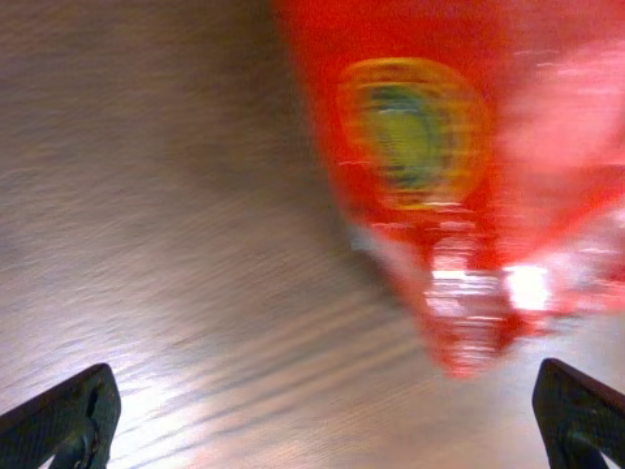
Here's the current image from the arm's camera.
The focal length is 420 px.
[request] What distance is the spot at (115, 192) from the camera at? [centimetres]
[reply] 11.5 cm.
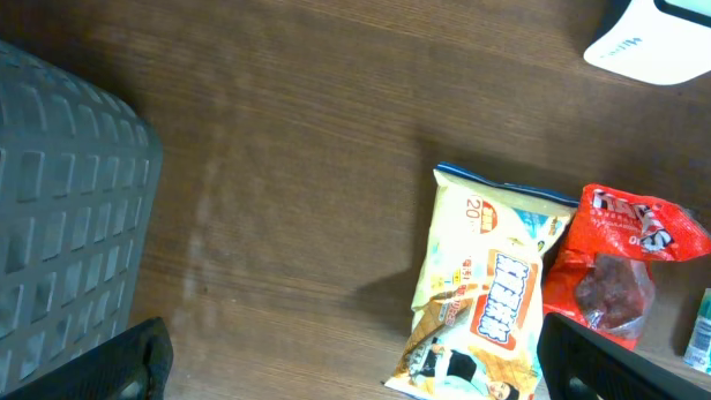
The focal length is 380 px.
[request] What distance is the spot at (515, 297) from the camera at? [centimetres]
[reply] 31.5 cm.
